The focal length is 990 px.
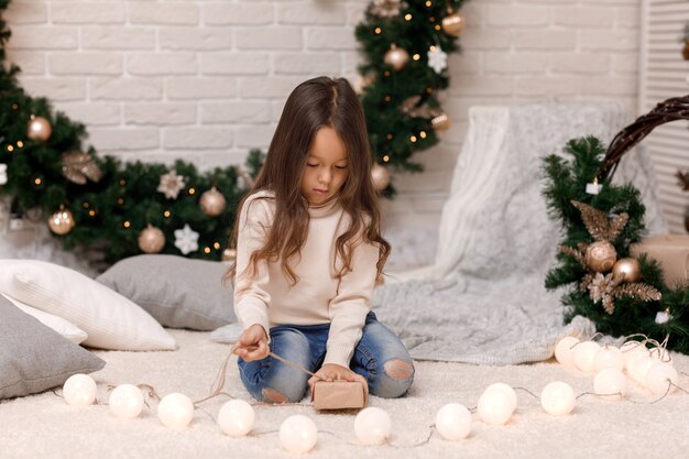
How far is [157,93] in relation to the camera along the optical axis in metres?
3.34

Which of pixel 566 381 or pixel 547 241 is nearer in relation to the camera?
pixel 566 381

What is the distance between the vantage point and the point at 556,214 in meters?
2.56

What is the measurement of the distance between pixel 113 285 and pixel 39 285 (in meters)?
0.41

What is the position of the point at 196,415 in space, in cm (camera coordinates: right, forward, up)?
(-27, 184, -34)

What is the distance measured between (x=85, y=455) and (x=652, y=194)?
6.86ft

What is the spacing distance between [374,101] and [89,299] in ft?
4.41

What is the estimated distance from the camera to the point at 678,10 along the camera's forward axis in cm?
359

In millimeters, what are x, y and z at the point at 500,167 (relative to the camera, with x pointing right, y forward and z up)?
(493, 3146, 195)

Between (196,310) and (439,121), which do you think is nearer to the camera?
(196,310)

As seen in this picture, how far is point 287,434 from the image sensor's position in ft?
5.32

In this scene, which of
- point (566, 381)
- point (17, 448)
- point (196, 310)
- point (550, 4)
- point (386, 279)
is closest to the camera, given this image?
point (17, 448)

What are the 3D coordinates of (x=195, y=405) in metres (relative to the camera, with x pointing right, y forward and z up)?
(-0.28, 1.87, -0.33)

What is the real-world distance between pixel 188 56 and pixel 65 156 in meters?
0.56

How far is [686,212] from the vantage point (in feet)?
11.3

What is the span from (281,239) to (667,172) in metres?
2.26

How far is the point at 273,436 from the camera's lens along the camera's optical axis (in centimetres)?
173

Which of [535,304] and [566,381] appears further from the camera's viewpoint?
[535,304]

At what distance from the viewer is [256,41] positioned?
3.40 meters

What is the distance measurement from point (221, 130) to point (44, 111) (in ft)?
2.00

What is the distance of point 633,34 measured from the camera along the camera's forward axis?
12.5 feet

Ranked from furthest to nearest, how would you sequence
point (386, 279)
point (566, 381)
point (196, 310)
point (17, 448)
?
1. point (386, 279)
2. point (196, 310)
3. point (566, 381)
4. point (17, 448)
